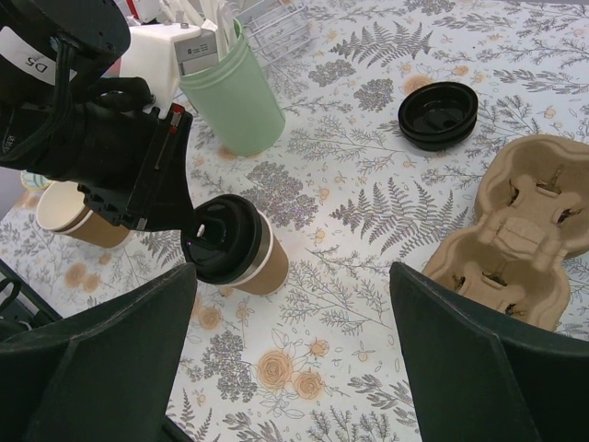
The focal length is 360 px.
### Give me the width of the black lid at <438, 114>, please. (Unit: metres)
0.087 m

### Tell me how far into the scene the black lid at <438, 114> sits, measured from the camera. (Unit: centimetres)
44.2 cm

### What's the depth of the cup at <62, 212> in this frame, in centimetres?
46.2 cm

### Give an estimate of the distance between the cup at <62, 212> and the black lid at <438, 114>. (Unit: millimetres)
492 mm

